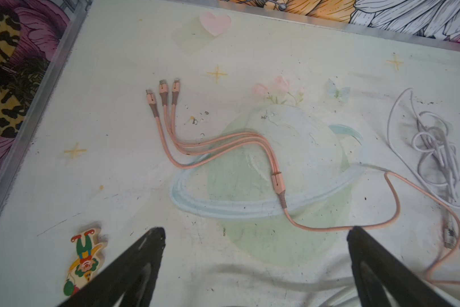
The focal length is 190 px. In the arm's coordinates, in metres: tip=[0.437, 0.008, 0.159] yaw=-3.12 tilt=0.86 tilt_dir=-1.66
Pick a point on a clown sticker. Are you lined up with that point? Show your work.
Clown sticker: at (85, 266)
Going straight down, the gripper lands at: (238, 225)
Error right in the image ≈ -0.150 m
Error up in the image ≈ -0.032 m
Image right, in the arm's axes = (cos(yaw), sin(yaw)) = (cos(-3.12), sin(-3.12)) = (-1.000, -0.022)
Image up, in the arm's axes = (-sin(yaw), cos(yaw)) = (0.022, -1.000)
Move = error right × image right + error up × image up = -0.150 × (-1.000, -0.022) + (-0.032) × (0.022, -1.000) = (0.149, 0.035) m
Goal = tip + move = (0.437, 0.008) + (0.149, 0.035) = (0.586, 0.043) m
Distance to move = √(0.149² + 0.035²) = 0.153 m
Lined up (within 0.02 m)? 0.153 ≥ 0.02, so no
